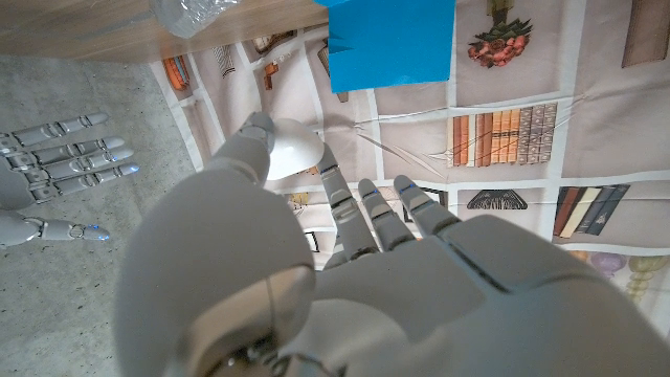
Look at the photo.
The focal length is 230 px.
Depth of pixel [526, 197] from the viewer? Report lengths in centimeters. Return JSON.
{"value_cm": 50.0}
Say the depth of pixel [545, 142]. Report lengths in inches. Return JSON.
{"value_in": 17.9}
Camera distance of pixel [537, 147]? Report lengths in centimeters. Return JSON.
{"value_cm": 46.3}
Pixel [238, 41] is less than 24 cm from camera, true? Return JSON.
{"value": false}
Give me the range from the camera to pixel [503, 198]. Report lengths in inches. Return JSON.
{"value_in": 20.4}
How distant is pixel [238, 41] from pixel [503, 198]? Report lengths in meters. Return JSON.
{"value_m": 0.729}
